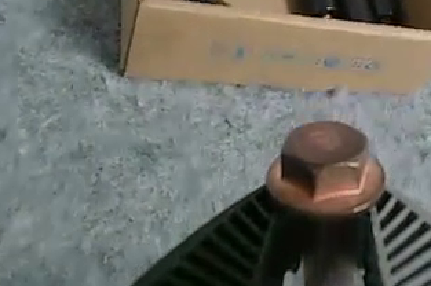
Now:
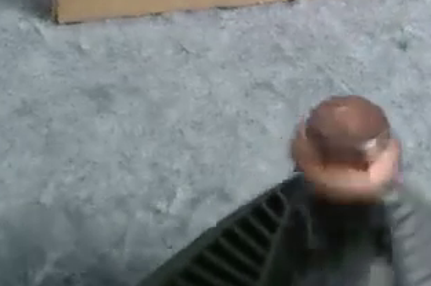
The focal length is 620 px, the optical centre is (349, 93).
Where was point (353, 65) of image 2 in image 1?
hidden
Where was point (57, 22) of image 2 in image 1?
[121, 75]
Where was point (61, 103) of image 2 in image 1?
[111, 155]
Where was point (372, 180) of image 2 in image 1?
moved
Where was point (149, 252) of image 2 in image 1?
out of view
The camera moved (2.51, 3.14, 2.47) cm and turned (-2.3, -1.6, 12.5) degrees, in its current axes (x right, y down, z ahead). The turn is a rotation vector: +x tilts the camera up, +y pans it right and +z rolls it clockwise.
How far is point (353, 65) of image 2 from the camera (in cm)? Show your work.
Match in image 1: hidden, so can't triangulate
Estimated depth ≈ 28.3 cm
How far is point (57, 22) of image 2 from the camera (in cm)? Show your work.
Match in image 1: (121, 75)
Lens distortion: small
Without the rotation = (121, 75) rotated by (2.3, 1.6, -12.5) degrees = (139, 98)
Shift in x = 139 - 57 = 82 px
Pixels from centre = 139 - 349 = -210 px
Depth = (focal length · move right - pixels from centre · move ahead) / shift = (620 · 2.51 - (-210) · 2.47) / 82 = (1556.2 - (-518.7)) / 82 = 2074.9 / 82 = 25.3 cm
